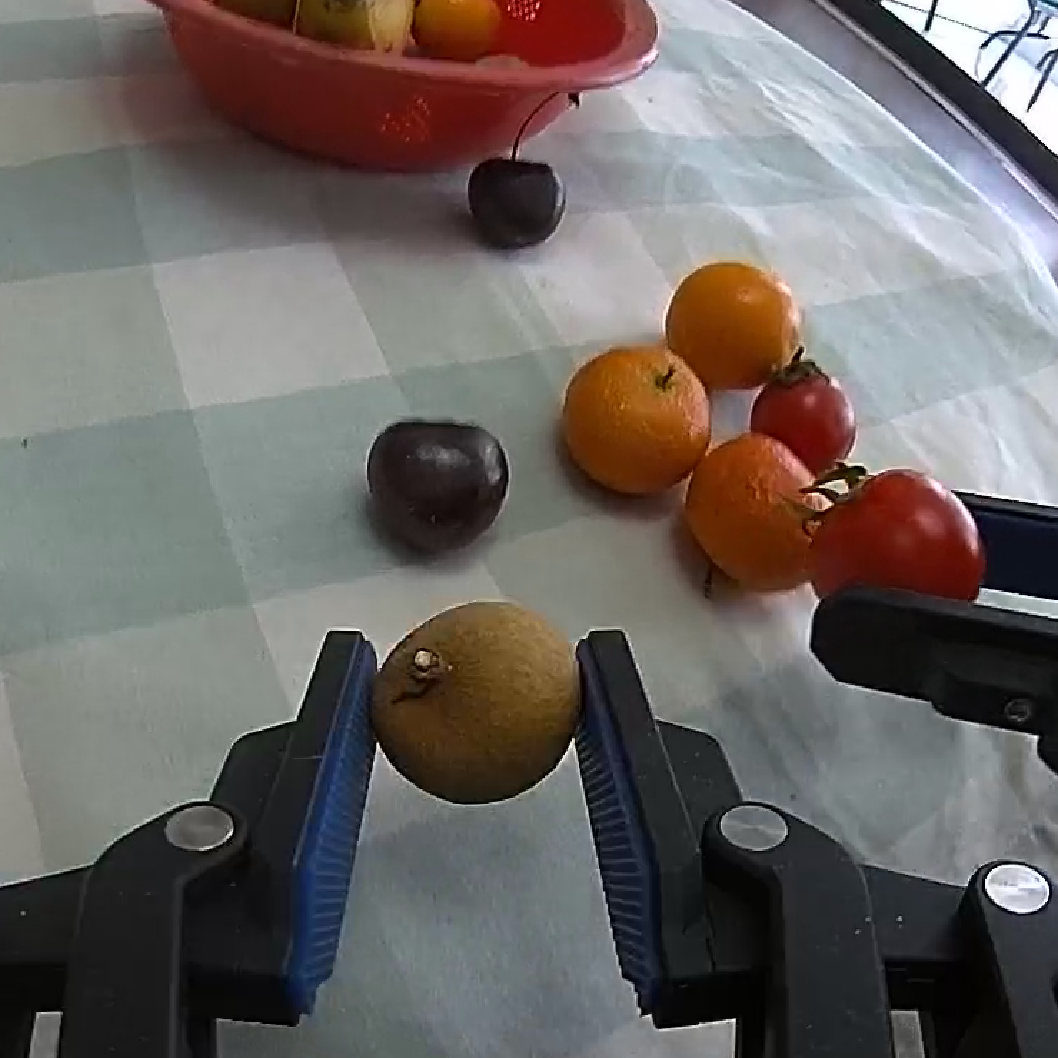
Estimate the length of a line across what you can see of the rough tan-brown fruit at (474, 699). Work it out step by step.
Real size ≈ 2.6 cm
Edge pixels: (456, 606), (495, 803)
Apparent size = √((495 - 456)² + (803 - 606)²) = 201 px
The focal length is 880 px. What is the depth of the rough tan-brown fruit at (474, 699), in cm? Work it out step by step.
Depth = focal length × real size / apparent size = 880 × 2.6 / 201 = 11.4 cm
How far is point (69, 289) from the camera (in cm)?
21.4
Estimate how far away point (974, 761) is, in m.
0.19
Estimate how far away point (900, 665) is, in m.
0.13
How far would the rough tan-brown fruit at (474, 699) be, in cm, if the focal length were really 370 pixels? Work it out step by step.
Depth = focal length × real size / apparent size = 370 × 2.6 / 201 = 4.8 cm
